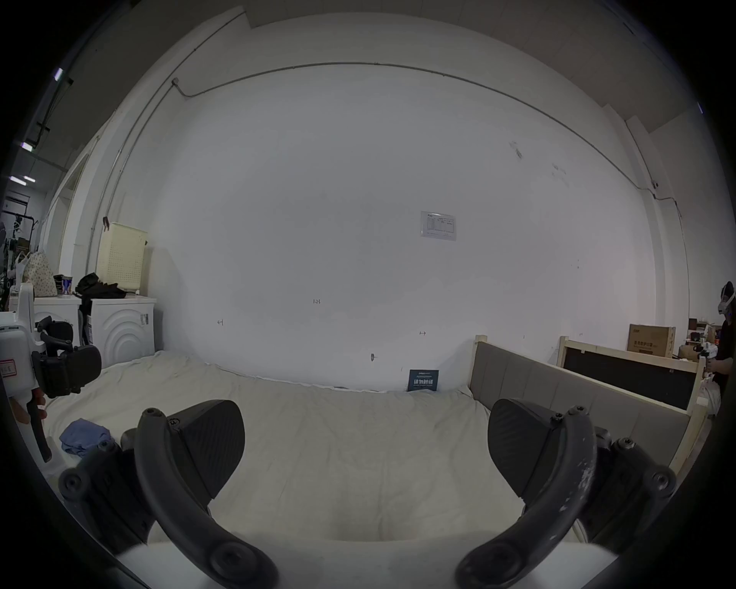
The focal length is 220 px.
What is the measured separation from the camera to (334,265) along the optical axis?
47.32 inches

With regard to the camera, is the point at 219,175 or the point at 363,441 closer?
the point at 363,441

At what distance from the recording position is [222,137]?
1.193m

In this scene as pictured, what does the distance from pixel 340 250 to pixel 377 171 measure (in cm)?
56.3

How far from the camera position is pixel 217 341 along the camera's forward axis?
1176mm

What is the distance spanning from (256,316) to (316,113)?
1491 millimetres

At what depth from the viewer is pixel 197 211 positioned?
118.8 cm

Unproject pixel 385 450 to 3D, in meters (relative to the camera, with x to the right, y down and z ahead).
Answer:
(0.056, 0.499, 0.584)

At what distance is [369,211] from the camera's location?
47.70 inches

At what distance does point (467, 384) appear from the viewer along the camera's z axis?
1137mm

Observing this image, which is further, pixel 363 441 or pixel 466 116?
pixel 466 116

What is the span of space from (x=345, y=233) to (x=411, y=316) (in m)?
0.605

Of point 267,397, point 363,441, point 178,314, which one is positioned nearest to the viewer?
point 363,441

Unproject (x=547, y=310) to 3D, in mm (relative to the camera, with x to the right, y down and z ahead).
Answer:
(1297, 113, 1222)

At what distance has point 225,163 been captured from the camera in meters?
1.192

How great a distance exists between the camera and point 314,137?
3.959ft

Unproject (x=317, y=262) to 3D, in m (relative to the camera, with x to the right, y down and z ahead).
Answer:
(-0.287, -0.185, 1.200)

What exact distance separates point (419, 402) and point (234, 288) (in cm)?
124.1

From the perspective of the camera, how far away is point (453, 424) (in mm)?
733

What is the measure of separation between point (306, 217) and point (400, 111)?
3.571ft

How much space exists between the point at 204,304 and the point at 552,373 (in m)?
1.834

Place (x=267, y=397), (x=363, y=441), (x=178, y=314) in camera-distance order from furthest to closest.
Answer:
(x=178, y=314)
(x=267, y=397)
(x=363, y=441)
